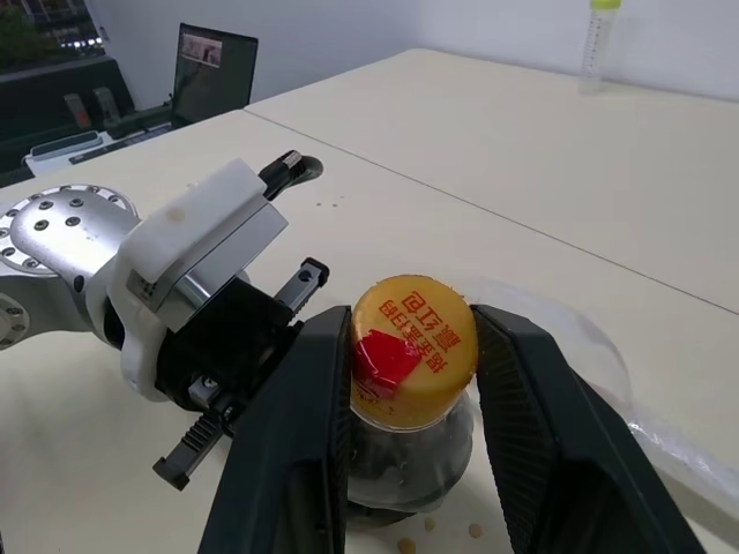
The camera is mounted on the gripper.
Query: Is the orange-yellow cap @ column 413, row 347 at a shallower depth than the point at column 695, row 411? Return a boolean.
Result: true
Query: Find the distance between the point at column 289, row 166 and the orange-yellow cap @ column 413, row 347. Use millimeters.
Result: 107
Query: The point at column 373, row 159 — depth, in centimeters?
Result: 48.3
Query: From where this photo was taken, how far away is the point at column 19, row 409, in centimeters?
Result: 26.8
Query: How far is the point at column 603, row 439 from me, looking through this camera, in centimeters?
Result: 6.1
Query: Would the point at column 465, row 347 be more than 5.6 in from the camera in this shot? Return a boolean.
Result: false
